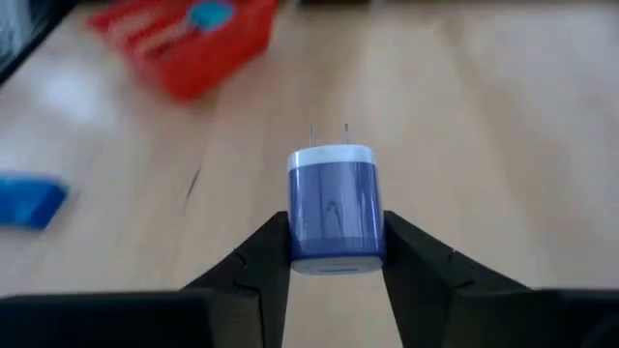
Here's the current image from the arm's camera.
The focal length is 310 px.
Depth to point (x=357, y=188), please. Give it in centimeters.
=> 9.3
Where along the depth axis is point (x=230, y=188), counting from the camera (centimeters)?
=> 24.3
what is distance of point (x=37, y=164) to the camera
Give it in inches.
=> 10.3
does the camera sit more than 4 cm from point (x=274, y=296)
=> Yep
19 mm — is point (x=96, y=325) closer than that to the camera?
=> Nope
